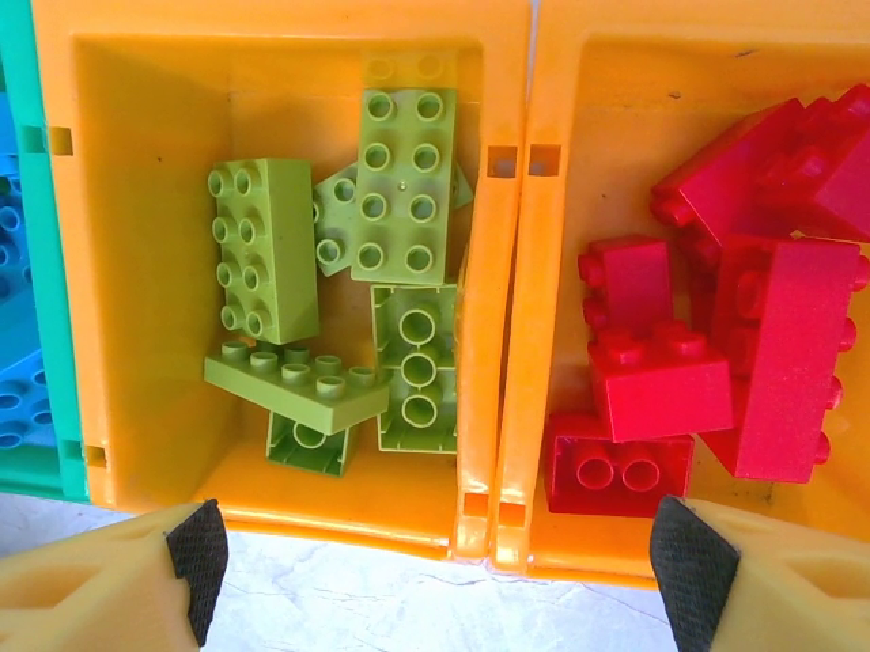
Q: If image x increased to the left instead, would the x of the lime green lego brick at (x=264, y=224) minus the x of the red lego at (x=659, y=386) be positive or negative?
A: Positive
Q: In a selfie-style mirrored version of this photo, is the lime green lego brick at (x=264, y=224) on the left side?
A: No
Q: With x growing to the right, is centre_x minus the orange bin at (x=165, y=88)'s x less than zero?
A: No
